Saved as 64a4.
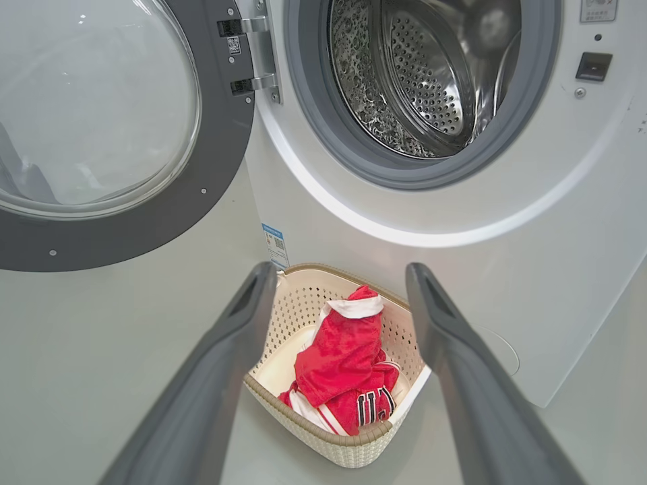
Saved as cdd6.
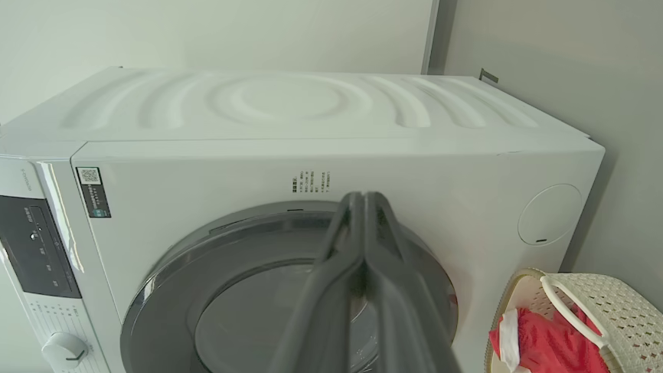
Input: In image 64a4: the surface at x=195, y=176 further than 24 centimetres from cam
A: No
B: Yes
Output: B
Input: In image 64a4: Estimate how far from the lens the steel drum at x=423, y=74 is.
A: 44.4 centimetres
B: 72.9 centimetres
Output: B
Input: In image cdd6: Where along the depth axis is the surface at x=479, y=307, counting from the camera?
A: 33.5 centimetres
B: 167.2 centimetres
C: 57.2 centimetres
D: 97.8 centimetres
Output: C
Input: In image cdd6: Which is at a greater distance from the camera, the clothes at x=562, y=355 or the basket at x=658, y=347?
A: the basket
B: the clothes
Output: B
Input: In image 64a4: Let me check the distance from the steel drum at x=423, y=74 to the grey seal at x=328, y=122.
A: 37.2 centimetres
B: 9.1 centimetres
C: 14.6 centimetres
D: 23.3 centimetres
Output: A
